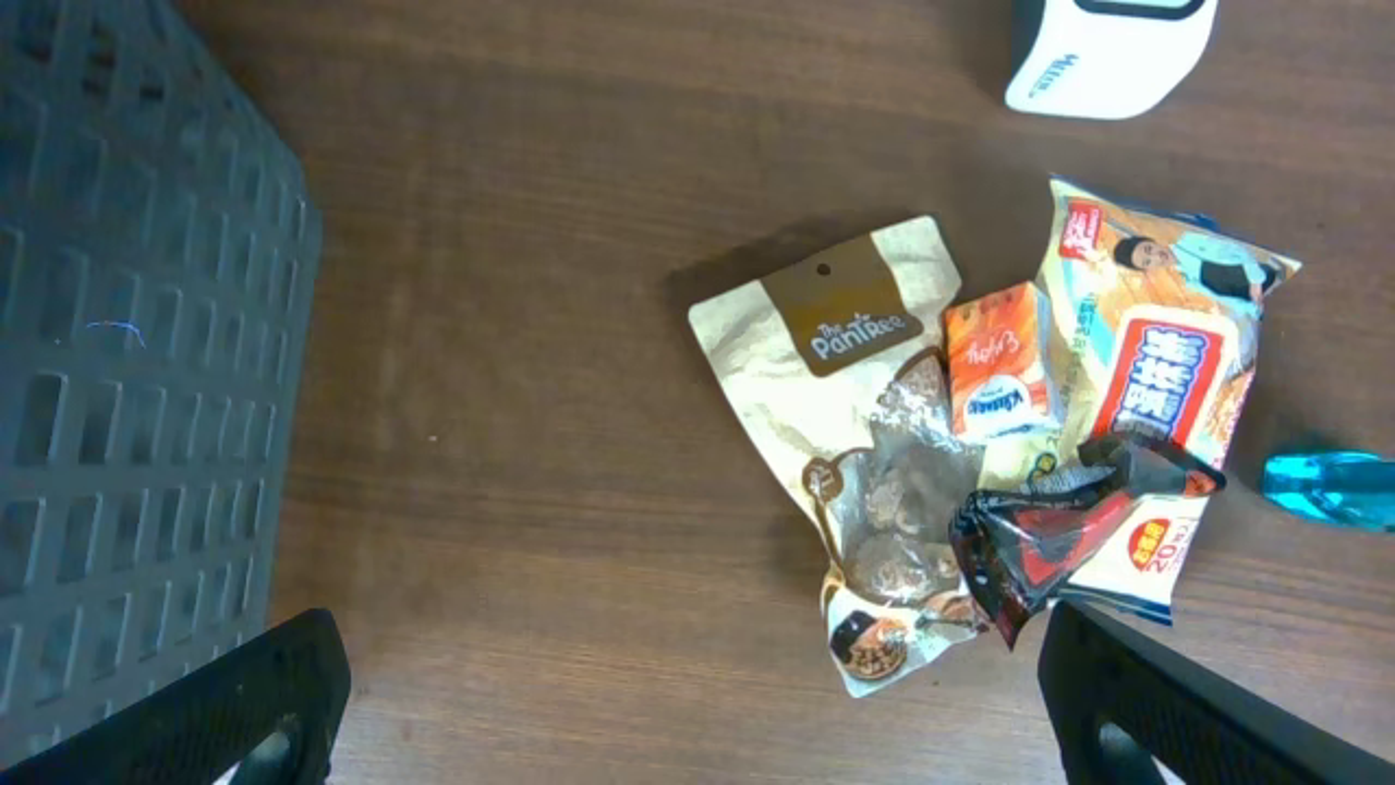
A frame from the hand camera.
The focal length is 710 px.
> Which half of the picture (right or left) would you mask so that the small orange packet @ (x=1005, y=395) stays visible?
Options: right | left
left
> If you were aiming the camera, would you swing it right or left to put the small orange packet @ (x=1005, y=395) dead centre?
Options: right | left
right
